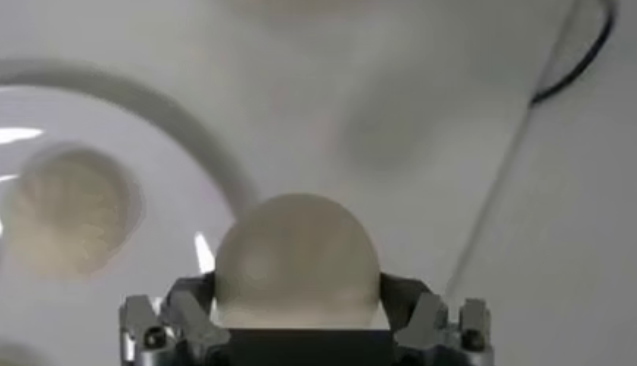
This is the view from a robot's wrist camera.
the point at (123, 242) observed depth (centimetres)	37
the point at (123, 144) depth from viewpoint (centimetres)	36
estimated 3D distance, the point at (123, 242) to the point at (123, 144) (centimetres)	8
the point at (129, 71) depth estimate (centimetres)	37
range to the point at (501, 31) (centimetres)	50
